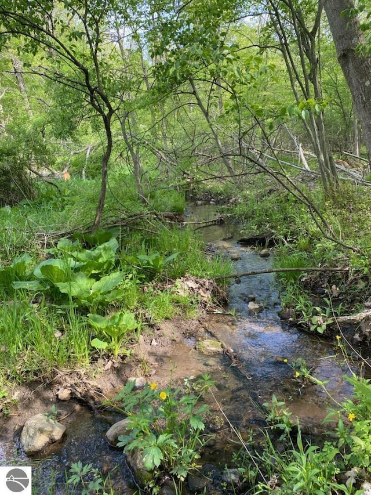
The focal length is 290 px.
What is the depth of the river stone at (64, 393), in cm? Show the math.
Endpoints: (55, 394), (71, 394)
Real size ≈ 12.1 cm
Size in the image = 71 - 55 = 16 px
Distance = focal length * real size / size in the image = 290 * 12.1 / 16 = 219.3 cm
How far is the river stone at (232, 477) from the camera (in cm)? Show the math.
Endpoints: (221, 478), (241, 478)
Real size ≈ 10.9 cm
Size in the image = 241 - 221 = 20 px
Distance = focal length * real size / size in the image = 290 * 10.9 / 20 = 158.1 cm
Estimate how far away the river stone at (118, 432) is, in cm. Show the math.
Endpoints: (129, 420), (108, 442)
Real size ≈ 20.1 cm
Size in the image = sqrt((129 - 108)^2 + (442 - 420)^2) = 30 px
Distance = focal length * real size / size in the image = 290 * 20.1 / 30 = 194.3 cm
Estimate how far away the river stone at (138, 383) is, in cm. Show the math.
Endpoints: (128, 382), (147, 381)
Real size ≈ 15.6 cm
Size in the image = sqrt((147 - 128)^2 + (382 - 381)^2) = 19 px
Distance = focal length * real size / size in the image = 290 * 15.6 / 19 = 238.1 cm
